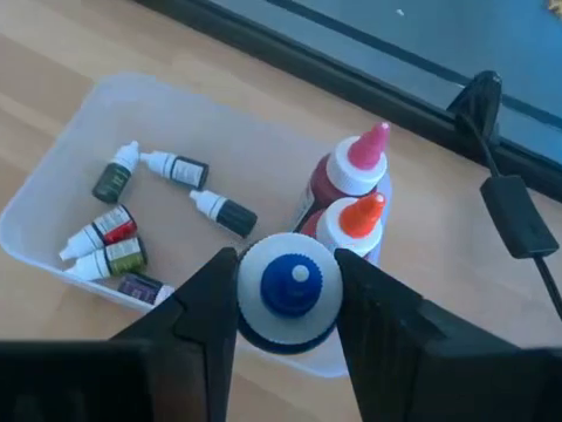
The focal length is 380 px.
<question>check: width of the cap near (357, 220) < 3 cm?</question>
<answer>yep</answer>
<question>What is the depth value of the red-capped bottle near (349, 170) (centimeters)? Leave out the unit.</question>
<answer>18.9</answer>
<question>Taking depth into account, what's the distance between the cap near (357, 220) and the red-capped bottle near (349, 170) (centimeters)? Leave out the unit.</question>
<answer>3.1</answer>
